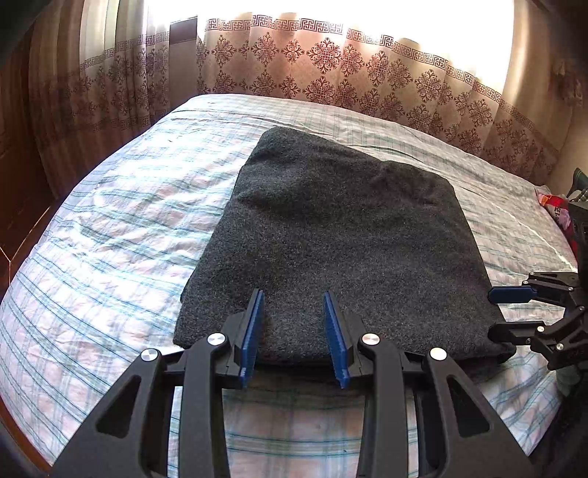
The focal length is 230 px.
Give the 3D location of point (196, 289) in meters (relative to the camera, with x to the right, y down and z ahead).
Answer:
(-0.054, 0.027, 0.117)

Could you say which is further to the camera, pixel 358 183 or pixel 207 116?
pixel 207 116

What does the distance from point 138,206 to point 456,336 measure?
1.099ft

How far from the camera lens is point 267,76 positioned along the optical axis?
0.70m

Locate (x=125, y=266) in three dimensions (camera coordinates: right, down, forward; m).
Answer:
(-0.159, 0.024, 0.173)

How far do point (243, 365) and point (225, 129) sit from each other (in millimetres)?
425

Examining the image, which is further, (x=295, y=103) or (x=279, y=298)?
(x=295, y=103)

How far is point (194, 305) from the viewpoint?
0.364ft

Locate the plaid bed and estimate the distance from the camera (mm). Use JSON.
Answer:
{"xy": [110, 228], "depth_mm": 197}

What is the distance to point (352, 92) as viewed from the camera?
0.74 m

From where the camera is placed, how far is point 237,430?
0.10 m

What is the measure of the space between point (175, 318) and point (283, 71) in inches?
34.87

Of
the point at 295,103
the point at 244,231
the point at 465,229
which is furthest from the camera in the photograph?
the point at 295,103

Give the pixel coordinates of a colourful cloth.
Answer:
(555, 210)

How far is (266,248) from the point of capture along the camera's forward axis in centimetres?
15.1

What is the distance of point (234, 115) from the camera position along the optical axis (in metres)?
0.42

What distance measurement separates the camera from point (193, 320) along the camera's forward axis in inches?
4.16

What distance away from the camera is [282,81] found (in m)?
0.71

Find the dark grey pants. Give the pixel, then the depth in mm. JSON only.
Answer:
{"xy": [342, 239], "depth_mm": 176}

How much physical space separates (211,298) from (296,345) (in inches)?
2.08
